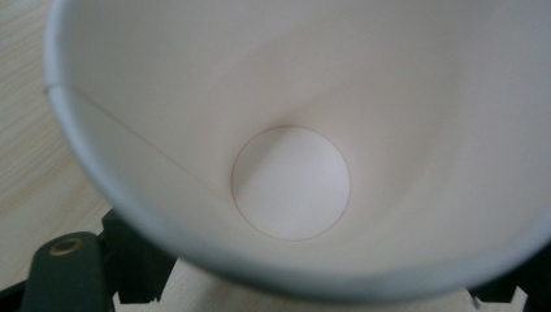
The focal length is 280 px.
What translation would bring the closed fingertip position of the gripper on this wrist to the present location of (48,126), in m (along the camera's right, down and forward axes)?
(-0.134, -0.024, 0.040)

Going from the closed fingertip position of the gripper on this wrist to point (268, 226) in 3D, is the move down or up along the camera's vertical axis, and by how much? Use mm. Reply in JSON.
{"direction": "down", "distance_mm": 27}

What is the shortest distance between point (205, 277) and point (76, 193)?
80 millimetres

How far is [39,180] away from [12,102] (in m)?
0.053

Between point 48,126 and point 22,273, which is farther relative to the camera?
point 48,126

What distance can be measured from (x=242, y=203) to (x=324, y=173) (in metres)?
0.046

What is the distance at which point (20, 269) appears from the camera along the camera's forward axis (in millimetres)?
129

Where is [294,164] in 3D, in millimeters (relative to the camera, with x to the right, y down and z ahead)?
(10, 4, 153)

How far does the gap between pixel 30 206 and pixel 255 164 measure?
113 mm

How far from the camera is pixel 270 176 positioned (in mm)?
149

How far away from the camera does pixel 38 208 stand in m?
0.139

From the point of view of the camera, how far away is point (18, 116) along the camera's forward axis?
0.155 m

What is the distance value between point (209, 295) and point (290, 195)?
0.198 feet

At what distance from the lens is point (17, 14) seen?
0.180m

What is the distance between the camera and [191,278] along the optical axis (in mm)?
132

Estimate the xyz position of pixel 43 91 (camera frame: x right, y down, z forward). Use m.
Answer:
(-0.133, -0.037, 0.160)

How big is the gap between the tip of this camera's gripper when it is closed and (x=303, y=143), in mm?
46

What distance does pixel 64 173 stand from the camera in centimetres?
14.5

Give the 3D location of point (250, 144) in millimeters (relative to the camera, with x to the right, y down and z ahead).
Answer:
(-14, -6, 151)

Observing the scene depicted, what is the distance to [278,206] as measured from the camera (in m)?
0.143

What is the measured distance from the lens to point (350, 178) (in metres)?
0.145

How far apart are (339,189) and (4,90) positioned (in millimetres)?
196
